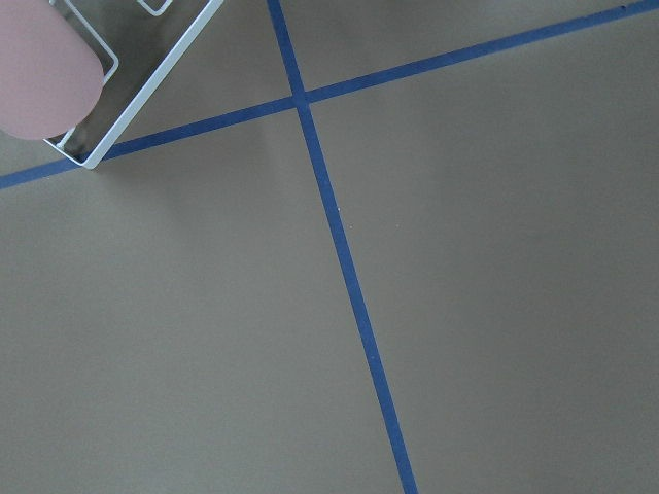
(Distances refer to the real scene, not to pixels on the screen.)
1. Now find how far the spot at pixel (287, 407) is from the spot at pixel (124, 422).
I get 0.123 meters.
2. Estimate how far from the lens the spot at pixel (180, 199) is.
It's roughly 0.366 meters from the lens.
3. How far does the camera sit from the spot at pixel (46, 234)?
I'd say 0.364 meters.
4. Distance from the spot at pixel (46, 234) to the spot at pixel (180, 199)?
Roughly 0.105 meters in a straight line.
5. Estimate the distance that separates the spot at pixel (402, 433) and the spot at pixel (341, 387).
The distance is about 0.057 meters.
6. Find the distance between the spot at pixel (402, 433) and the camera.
Looks like 0.359 meters.
